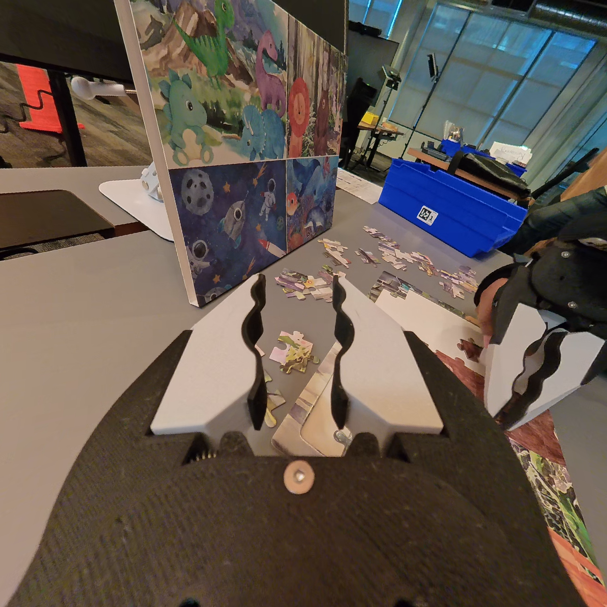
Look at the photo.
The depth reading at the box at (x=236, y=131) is 20.8 centimeters.
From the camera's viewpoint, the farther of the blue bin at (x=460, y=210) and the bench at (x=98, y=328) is the blue bin.
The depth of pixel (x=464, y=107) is 488.4 centimeters.
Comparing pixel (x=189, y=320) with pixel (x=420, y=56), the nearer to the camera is pixel (x=189, y=320).
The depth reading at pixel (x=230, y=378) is 7.5 centimeters.
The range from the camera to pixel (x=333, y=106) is 33.4 centimeters.
